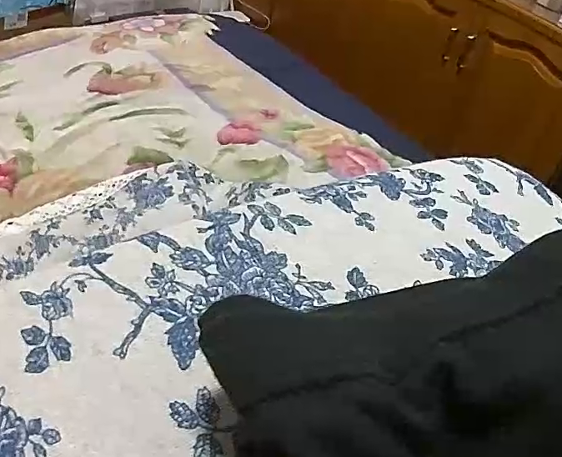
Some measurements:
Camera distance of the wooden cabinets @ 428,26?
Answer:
1318 millimetres.
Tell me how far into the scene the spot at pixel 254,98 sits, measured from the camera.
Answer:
909 millimetres.
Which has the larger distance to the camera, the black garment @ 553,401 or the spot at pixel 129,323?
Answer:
The spot at pixel 129,323.
